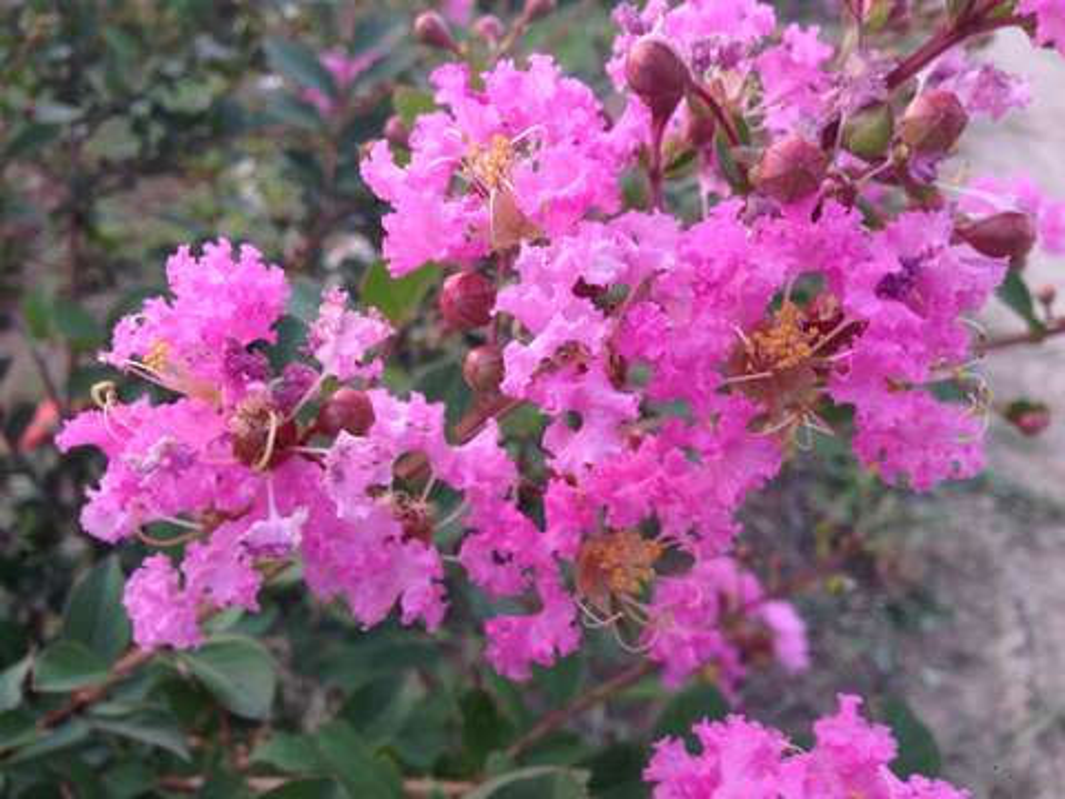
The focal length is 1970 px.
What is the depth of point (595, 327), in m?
0.26
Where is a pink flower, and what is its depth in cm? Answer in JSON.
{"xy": [493, 165], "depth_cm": 27.7}
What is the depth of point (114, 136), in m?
0.49
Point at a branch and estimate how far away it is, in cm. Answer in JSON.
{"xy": [580, 706], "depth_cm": 38.3}
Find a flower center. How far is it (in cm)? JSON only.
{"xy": [615, 567], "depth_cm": 29.6}
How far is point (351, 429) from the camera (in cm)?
26.4
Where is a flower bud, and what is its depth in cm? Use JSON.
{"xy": [657, 76], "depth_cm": 27.2}
